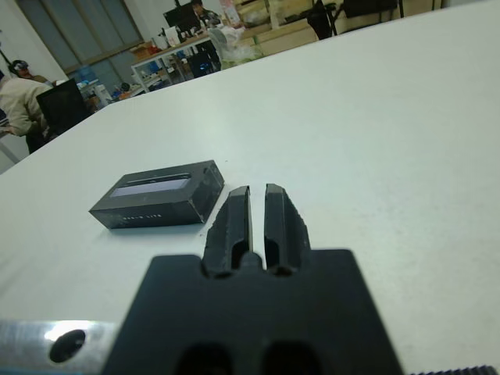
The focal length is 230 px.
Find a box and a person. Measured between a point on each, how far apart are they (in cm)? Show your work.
Box: at (157, 199), depth ≈ 18.7 cm
Person: at (19, 94), depth ≈ 157.0 cm
Difference across the image ≈ 176.8 cm
Depth difference = 157.0 − 18.7 = 138.3 cm
Straight-line distance = √(difference across the image² + depth difference²) = √(176.8² + 138.3²) = 224.5 cm
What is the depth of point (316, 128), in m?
0.244
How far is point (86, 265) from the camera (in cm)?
18.9
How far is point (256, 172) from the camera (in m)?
0.217
